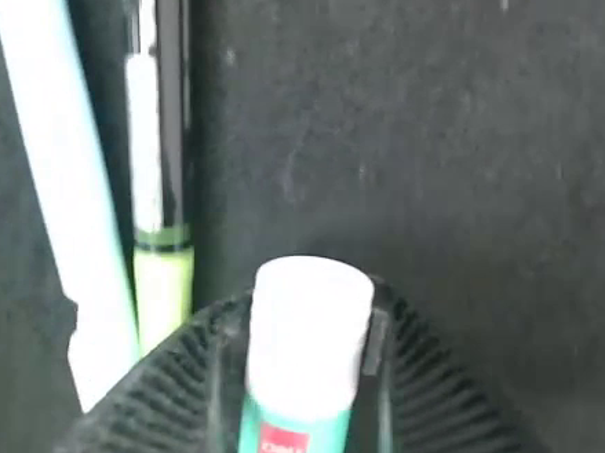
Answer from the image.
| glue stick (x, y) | (303,365) |
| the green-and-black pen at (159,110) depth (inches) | 4.4 |
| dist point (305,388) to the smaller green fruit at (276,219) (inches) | Not visible. |
